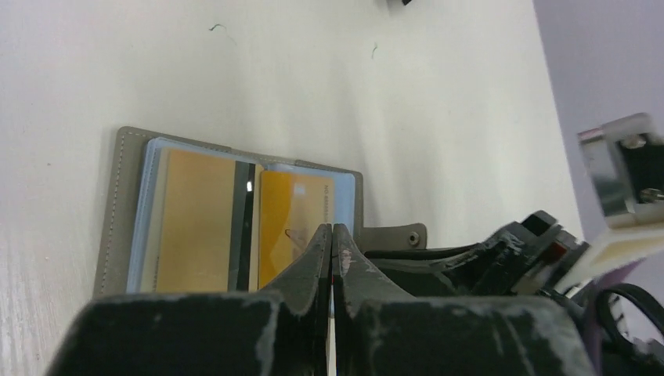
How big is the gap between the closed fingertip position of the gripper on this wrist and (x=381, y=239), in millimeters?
106

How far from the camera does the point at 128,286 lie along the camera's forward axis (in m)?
0.17

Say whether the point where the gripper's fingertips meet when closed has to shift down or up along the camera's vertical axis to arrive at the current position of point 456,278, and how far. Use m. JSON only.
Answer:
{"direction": "down", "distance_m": 0.024}

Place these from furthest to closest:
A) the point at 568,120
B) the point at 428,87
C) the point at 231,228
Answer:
the point at 568,120, the point at 428,87, the point at 231,228

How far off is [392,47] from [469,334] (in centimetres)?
31.4

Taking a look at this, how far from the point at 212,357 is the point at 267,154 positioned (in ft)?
0.65

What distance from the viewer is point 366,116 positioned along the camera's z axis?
10.85 inches

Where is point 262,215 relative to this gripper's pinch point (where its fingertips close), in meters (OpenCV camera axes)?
(-0.042, -0.003, 0.050)

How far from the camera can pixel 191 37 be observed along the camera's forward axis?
20.1 centimetres

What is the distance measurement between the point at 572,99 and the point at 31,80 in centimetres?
66.0

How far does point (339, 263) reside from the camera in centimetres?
9.6

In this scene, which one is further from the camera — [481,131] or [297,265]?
[481,131]

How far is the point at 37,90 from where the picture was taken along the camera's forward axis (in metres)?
0.15

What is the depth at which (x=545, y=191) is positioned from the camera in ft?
1.48

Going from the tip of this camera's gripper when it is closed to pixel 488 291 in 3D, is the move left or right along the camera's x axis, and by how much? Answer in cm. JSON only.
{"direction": "right", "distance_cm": 6.7}

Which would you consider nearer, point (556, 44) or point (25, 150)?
point (25, 150)

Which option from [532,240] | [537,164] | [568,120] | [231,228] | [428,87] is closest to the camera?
[532,240]

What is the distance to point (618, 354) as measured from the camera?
13.9 cm

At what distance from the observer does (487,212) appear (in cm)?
36.1

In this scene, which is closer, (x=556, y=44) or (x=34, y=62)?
(x=34, y=62)

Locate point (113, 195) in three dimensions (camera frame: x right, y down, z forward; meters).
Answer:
(-0.111, 0.003, 0.167)

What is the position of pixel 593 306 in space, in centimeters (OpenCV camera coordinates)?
(11.4, 5.2, 14.9)

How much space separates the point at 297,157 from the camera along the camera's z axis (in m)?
0.23

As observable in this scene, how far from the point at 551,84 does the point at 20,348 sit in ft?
2.15

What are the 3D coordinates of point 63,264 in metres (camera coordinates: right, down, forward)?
(-0.124, 0.034, 0.152)

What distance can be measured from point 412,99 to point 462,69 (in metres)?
0.10

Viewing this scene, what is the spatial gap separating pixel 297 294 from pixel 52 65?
0.17 meters
